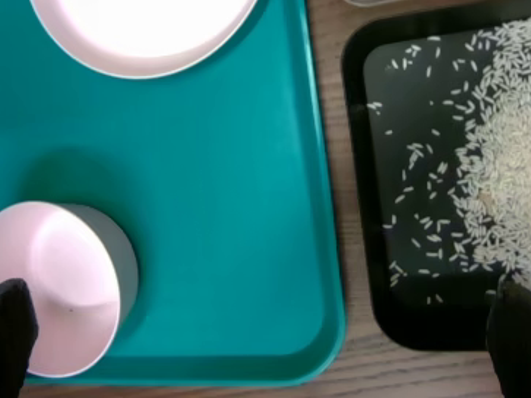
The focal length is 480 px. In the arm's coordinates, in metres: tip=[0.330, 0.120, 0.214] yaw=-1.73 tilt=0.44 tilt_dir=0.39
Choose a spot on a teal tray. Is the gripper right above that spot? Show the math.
Teal tray: pixel (186, 149)
Where the gripper would land: (340, 168)
Gap right in the picture ≈ -0.109 m
Gap up in the picture ≈ 0.008 m
Picture right, in the arm's axes = (cos(yaw), sin(yaw)) = (cos(-1.73), sin(-1.73)) = (-0.159, -0.987)
Picture up, in the arm's axes = (-sin(yaw), cos(yaw)) = (0.987, -0.159)
Move = gap right × picture right + gap up × picture up = -0.109 × (-0.159, -0.987) + 0.008 × (0.987, -0.159) = (0.025, 0.106) m
Goal = tip + move = (0.330, 0.120) + (0.025, 0.106) = (0.355, 0.226) m
Distance to move = √(0.025² + 0.106²) = 0.109 m
Lined up (within 0.02 m)? 0.109 ≥ 0.02, so no
